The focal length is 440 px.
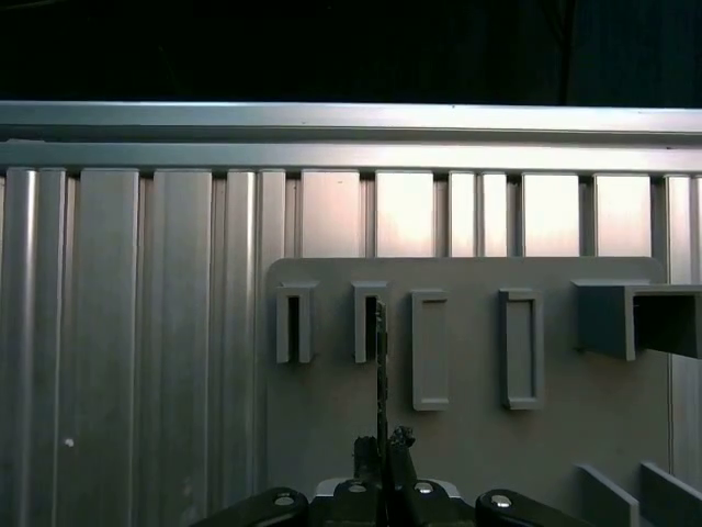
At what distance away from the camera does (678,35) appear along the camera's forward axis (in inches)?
40.58

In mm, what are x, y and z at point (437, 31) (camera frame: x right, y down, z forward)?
(202, -549, 995)

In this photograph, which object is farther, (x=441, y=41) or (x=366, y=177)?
(x=441, y=41)

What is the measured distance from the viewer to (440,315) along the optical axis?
21.5 centimetres

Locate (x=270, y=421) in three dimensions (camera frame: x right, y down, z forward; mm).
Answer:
(-41, 78, 223)

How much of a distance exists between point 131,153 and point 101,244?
0.051 metres

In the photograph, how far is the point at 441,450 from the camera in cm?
22.2

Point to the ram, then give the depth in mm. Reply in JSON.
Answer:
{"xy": [381, 363], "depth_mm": 155}

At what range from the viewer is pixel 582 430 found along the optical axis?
8.76 inches

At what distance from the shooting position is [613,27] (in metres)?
1.027

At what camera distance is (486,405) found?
0.729 feet

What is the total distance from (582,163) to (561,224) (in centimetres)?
3.6

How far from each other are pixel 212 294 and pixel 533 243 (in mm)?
173

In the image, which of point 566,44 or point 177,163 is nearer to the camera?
point 177,163

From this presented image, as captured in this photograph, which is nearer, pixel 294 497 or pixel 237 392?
pixel 294 497

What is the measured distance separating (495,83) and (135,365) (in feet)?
3.296

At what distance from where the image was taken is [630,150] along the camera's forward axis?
0.766 feet

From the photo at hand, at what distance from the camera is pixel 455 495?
110 millimetres
